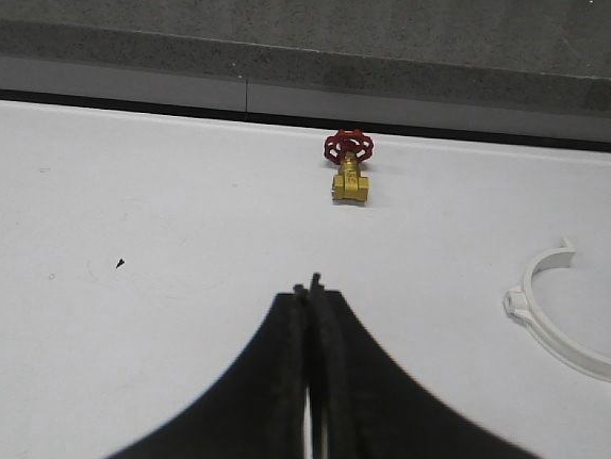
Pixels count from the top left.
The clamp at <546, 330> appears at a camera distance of 410 millimeters.
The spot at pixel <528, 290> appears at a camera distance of 435 millimeters.
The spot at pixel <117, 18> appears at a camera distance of 545 millimeters.
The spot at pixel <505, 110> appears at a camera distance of 589 millimeters.
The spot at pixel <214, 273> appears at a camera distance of 439 millimeters.
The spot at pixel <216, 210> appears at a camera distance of 494 millimeters.
